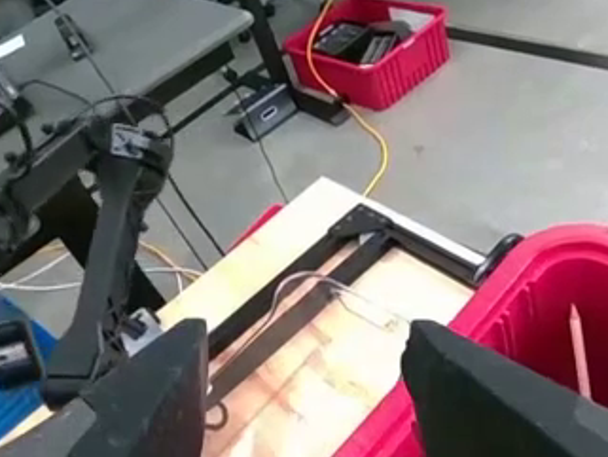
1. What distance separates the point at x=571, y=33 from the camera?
The camera is 92.0 in from the point at x=571, y=33.
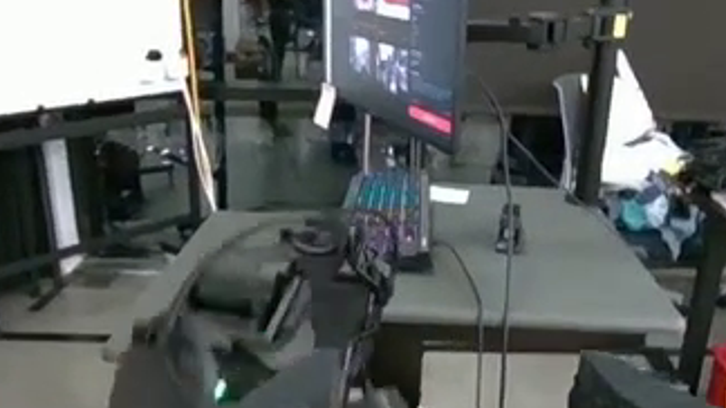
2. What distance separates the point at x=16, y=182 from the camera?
The camera is 112.8 in from the point at x=16, y=182.
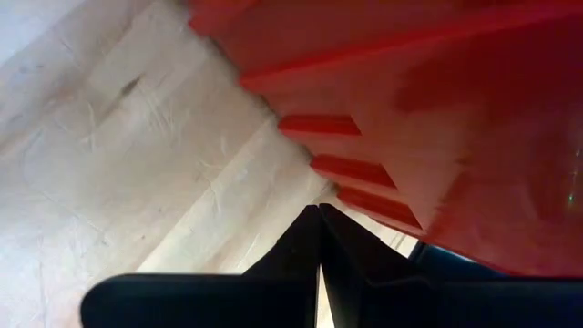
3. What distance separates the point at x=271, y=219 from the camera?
The camera is 6.9 in from the point at x=271, y=219.
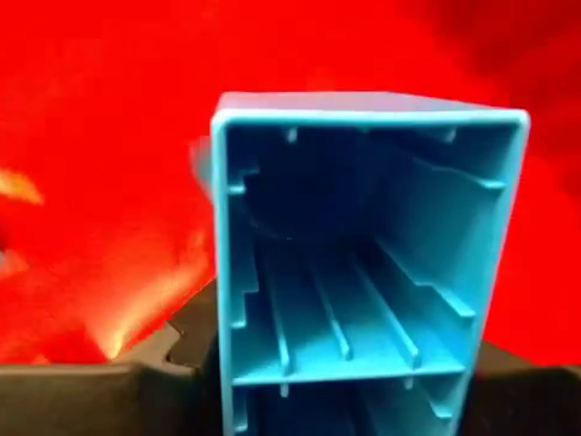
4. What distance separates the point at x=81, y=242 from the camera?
The camera is 8.7 in from the point at x=81, y=242.
